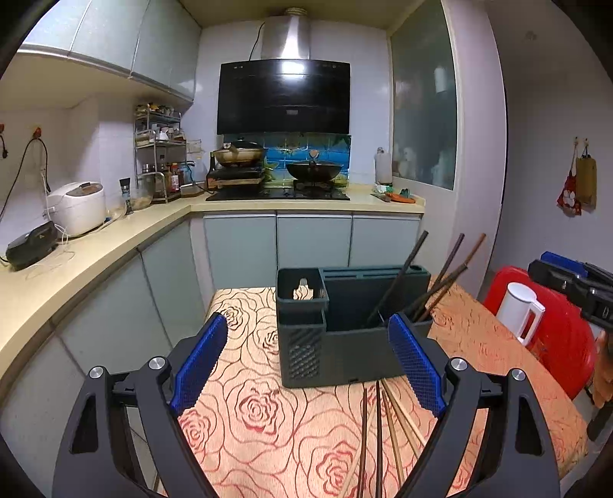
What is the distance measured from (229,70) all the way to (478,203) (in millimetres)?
1630

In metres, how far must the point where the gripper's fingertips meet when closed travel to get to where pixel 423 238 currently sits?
0.222

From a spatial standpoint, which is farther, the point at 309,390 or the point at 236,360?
the point at 236,360

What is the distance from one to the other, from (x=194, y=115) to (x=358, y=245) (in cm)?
143.5

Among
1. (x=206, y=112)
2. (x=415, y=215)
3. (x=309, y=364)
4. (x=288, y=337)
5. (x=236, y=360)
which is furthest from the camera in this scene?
(x=206, y=112)

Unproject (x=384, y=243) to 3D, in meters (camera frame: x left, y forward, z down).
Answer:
(-0.409, 1.191, -0.058)

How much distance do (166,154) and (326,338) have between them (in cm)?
148.8

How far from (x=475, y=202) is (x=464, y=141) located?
0.271m

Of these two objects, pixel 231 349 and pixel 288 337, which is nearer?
pixel 288 337

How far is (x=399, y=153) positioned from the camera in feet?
4.587

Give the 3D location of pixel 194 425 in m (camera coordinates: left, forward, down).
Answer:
(0.150, 0.230, 0.230)

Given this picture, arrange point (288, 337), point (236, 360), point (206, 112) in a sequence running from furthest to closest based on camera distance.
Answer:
point (206, 112)
point (236, 360)
point (288, 337)

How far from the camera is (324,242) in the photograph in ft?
3.851

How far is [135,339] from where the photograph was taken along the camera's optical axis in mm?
592

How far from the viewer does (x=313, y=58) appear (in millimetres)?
1230

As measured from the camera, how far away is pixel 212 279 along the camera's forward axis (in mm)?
1224

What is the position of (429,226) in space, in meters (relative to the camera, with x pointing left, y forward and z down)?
(-0.624, 1.077, -0.140)

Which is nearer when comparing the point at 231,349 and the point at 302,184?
the point at 231,349

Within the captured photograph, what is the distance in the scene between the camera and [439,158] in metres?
0.944

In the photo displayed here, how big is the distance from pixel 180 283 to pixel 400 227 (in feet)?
3.693

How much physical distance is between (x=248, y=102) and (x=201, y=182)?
59.9 cm

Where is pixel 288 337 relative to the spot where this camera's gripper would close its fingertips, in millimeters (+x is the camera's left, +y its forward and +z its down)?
(20, 135, 63)

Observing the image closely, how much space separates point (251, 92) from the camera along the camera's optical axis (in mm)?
1219

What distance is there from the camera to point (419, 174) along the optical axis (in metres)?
1.169

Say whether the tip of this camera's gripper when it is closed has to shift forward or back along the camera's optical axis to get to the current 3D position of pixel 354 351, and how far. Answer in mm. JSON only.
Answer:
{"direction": "forward", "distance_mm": 154}

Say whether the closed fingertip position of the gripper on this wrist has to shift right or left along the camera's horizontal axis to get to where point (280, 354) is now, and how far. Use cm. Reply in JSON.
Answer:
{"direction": "left", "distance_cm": 3.2}

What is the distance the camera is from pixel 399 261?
124.0 centimetres
